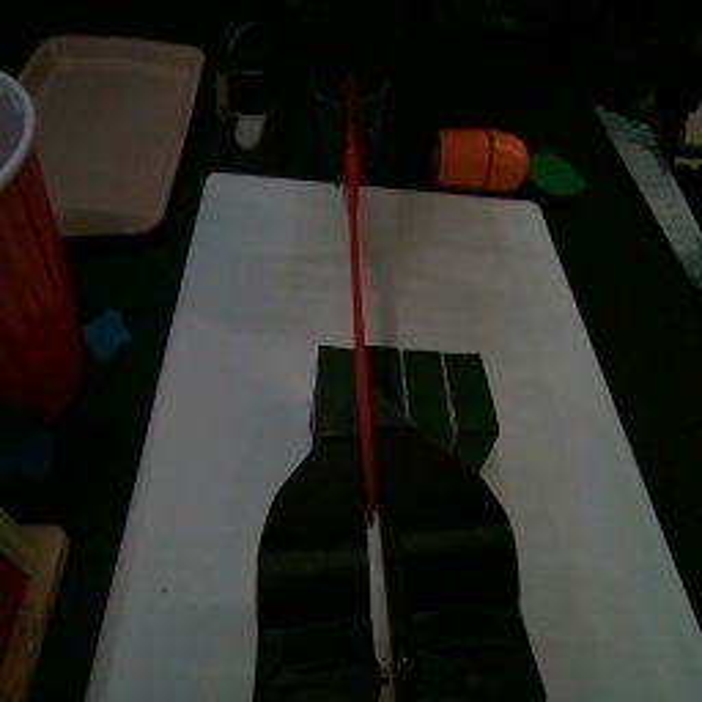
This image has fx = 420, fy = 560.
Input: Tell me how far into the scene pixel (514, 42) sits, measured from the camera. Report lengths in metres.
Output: I'd say 0.603 metres.
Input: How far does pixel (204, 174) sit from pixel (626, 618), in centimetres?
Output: That's roughly 37.7 centimetres.
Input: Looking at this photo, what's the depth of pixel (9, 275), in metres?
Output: 0.176 metres from the camera.
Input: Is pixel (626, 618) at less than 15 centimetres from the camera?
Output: No
